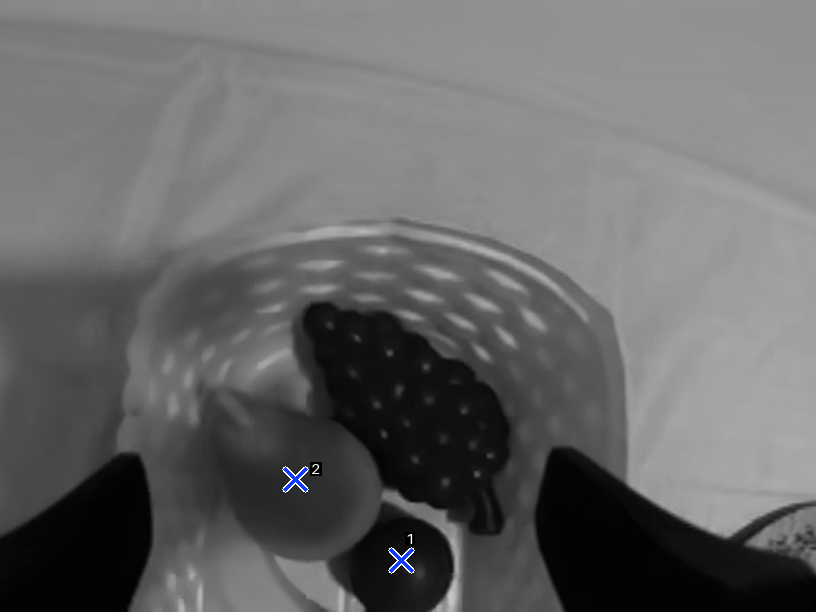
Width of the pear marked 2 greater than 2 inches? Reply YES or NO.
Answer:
YES
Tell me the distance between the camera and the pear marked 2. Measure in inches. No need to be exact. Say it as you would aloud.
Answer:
ten inches
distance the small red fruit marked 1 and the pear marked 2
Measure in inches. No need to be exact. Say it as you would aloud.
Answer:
two inches
